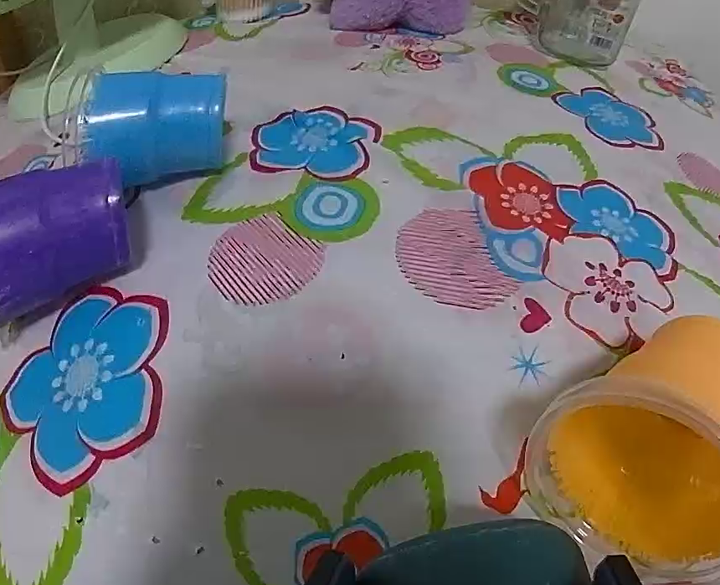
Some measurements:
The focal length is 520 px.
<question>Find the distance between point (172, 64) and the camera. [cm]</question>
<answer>Its depth is about 39 cm.</answer>
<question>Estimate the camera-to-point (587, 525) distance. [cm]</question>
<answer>Depth: 15 cm.</answer>
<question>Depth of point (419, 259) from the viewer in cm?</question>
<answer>Roughly 23 cm from the viewpoint.</answer>
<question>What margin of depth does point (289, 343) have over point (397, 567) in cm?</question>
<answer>It's 10 cm farther away.</answer>
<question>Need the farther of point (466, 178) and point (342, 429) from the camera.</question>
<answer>Point (466, 178) sits farther back.</answer>
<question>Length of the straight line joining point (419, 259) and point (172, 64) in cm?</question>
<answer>The distance is about 31 cm.</answer>
